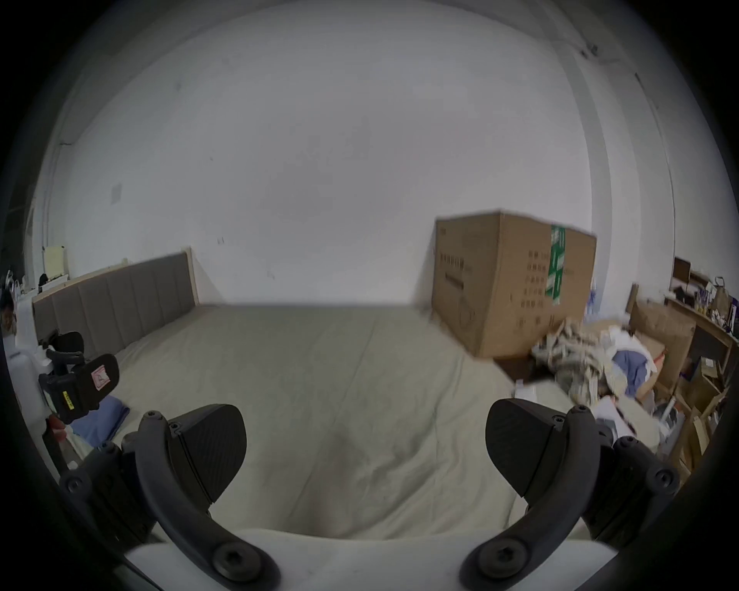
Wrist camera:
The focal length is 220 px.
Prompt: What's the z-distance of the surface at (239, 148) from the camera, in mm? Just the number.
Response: 944

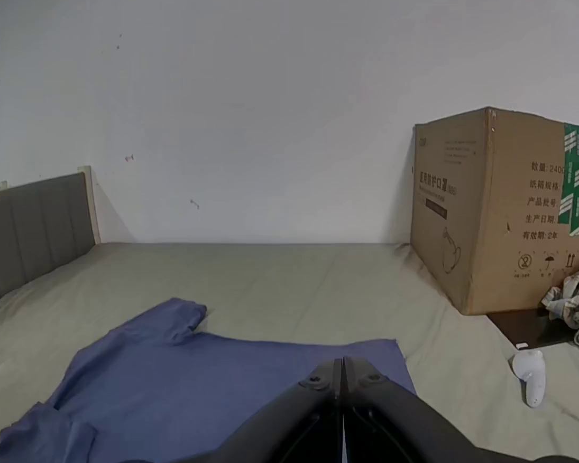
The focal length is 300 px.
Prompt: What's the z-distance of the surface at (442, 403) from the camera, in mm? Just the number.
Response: 384

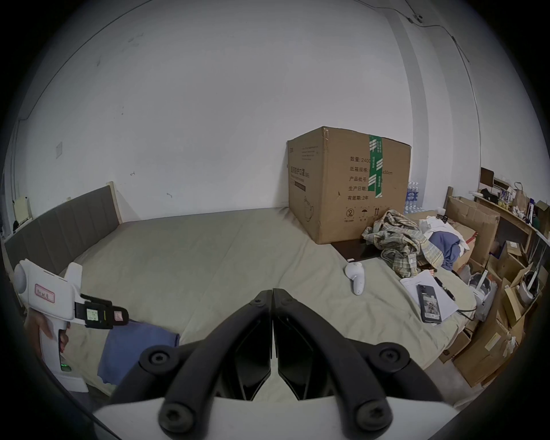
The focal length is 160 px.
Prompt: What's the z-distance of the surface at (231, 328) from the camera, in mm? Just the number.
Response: 62

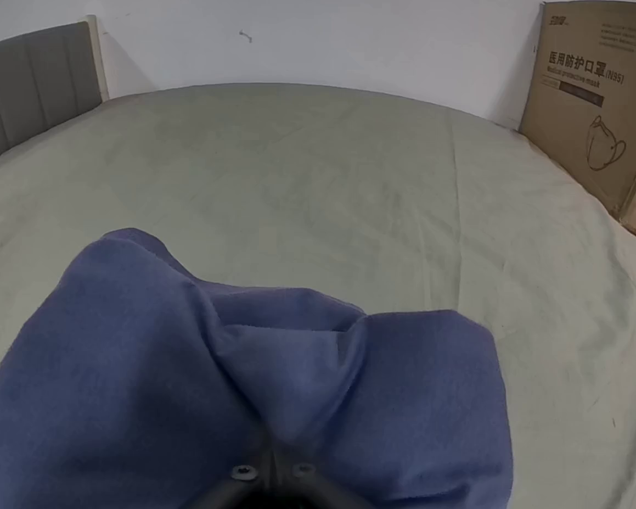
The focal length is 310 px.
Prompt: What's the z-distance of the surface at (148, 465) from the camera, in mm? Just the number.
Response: 86

